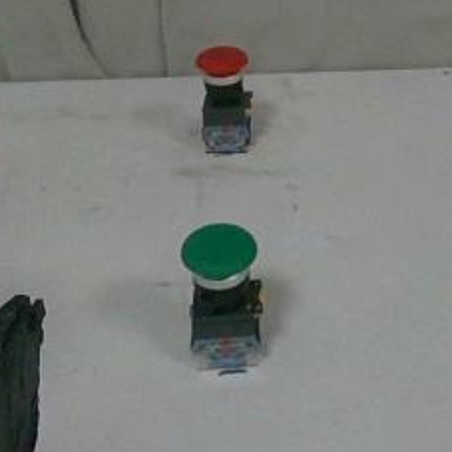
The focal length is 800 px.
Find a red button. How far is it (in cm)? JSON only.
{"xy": [222, 60], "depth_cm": 57.3}
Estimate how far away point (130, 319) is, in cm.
45.9
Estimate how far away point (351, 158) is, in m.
0.59
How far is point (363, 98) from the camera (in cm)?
66.6
